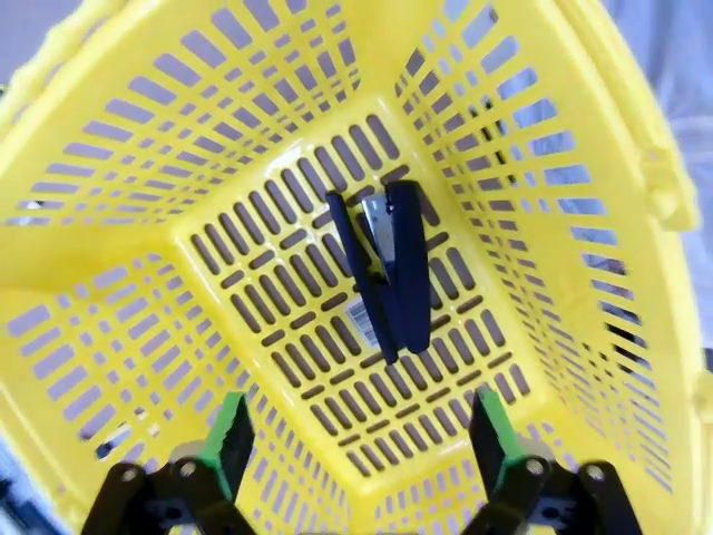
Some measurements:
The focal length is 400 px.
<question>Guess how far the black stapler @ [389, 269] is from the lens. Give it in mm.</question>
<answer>261mm or so.</answer>
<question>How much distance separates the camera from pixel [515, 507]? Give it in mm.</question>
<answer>Its depth is about 74mm.</answer>
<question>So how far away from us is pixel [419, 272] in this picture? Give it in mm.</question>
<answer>The depth is 251mm.</answer>
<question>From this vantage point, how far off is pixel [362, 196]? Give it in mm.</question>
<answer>It's about 271mm away.</answer>
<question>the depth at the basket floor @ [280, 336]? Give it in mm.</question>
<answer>Roughly 296mm.</answer>
